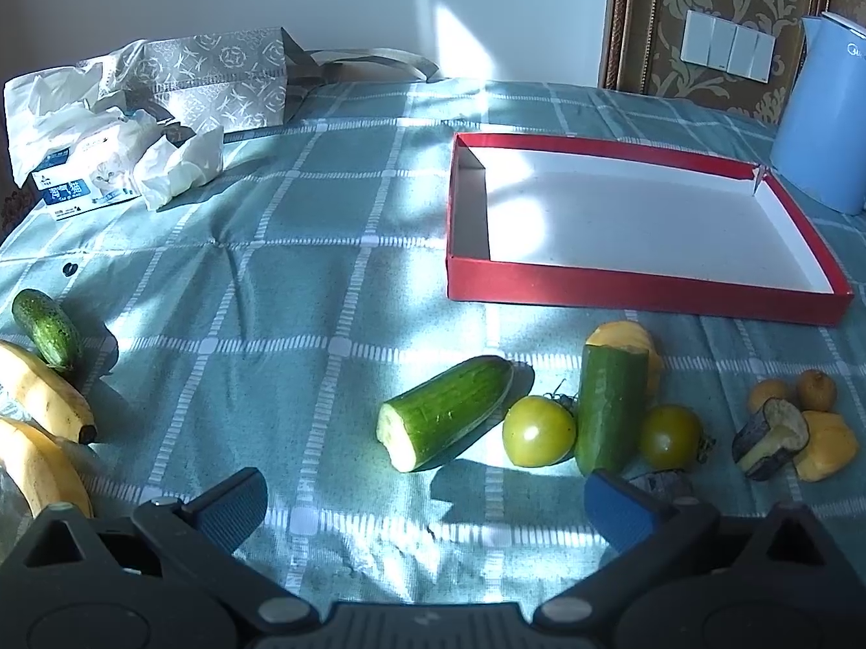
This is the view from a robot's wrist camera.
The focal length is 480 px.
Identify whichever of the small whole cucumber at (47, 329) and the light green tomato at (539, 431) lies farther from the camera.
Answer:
small whole cucumber
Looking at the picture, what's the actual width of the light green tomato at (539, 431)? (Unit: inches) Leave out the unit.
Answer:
1.4
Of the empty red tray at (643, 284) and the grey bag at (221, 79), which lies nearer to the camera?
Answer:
empty red tray
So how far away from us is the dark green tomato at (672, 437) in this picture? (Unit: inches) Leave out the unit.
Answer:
8.1
